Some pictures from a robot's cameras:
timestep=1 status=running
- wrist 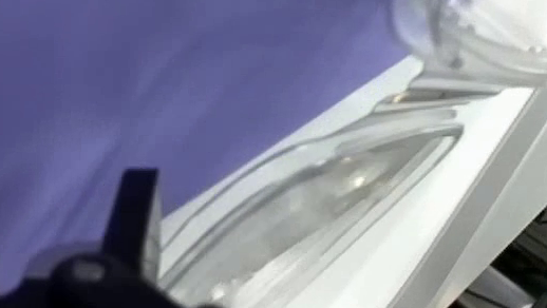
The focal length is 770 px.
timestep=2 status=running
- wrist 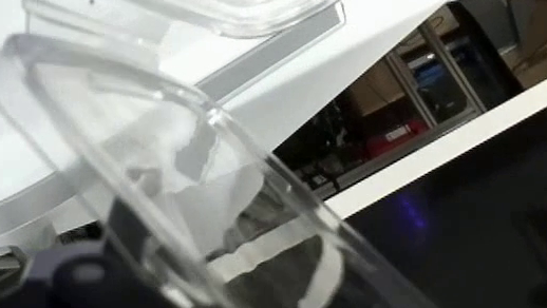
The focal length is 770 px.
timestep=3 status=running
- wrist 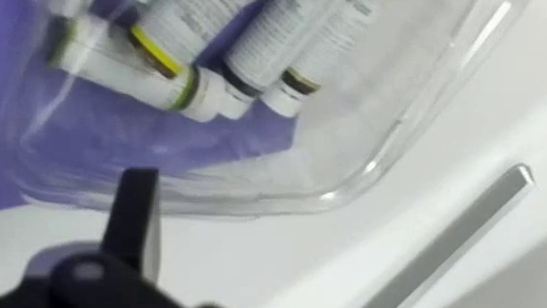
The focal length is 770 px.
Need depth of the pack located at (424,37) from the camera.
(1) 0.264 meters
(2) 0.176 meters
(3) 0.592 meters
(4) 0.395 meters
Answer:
4
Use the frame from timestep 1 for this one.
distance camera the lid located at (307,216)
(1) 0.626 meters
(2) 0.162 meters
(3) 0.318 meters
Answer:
3
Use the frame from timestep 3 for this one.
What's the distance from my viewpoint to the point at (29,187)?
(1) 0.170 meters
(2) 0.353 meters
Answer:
2
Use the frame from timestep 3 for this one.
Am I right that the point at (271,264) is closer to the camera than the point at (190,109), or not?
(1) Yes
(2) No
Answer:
2
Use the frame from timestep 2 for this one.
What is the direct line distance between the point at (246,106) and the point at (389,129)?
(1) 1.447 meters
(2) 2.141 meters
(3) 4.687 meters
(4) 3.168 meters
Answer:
4
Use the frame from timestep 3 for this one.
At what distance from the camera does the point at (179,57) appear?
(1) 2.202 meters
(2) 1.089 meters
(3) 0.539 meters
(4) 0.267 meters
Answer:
4
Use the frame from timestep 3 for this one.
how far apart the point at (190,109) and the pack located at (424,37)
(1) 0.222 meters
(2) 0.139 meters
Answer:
2
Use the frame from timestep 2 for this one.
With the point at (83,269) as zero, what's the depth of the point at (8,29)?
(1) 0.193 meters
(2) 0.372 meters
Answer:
1
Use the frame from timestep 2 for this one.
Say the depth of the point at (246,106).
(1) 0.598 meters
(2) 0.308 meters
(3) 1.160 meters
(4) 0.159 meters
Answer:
1
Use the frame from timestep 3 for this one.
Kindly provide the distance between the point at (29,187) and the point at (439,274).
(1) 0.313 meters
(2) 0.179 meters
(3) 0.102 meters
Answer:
1
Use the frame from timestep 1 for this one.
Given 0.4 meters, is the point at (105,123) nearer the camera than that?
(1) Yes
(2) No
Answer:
1
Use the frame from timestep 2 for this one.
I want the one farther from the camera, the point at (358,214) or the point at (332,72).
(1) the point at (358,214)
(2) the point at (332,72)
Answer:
2
